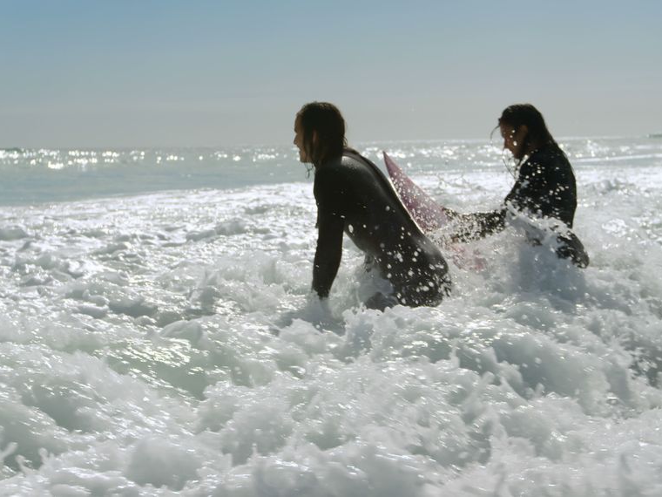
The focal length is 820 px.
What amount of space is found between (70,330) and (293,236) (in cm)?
370

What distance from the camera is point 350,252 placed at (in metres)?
6.62

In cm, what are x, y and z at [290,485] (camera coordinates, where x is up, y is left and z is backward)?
(-62, 11, -214)

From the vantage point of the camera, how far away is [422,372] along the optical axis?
2.89 metres

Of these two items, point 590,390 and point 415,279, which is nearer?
point 590,390

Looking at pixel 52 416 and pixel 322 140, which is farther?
pixel 322 140

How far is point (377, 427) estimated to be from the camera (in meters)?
2.42

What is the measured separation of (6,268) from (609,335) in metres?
3.86

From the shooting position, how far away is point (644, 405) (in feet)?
10.1

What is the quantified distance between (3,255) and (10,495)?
426 cm

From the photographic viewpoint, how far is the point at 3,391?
270 centimetres

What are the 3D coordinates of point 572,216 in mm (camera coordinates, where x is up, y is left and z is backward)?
(198, -1502, -5052)

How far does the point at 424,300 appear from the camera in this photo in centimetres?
398

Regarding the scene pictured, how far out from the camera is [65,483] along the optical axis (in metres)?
2.17

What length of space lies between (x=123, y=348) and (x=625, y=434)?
204 centimetres

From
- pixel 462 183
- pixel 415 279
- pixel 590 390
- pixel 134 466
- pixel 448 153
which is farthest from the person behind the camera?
pixel 448 153

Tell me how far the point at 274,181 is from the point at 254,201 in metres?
5.98

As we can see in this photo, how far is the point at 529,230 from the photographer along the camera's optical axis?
4.86 meters

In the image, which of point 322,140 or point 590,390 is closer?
point 590,390

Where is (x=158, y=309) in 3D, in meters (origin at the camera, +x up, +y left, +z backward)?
(-0.32, 0.92, -4.41)

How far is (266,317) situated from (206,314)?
1.79ft

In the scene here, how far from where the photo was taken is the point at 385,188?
4.13m

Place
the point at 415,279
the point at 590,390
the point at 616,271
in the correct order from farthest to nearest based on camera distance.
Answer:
1. the point at 616,271
2. the point at 415,279
3. the point at 590,390
